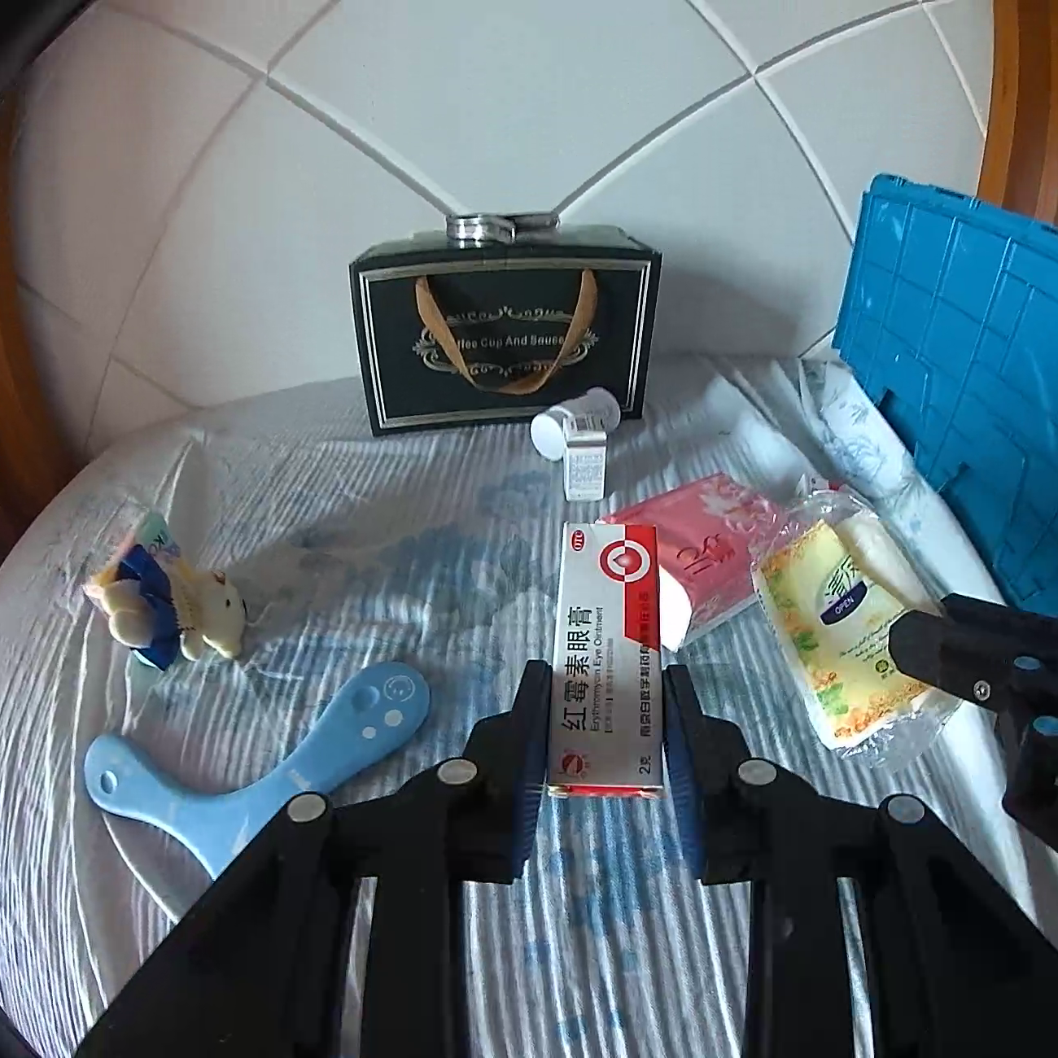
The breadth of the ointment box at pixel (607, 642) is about 2.7 centimetres.
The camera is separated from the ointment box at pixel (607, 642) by 12.2 centimetres.
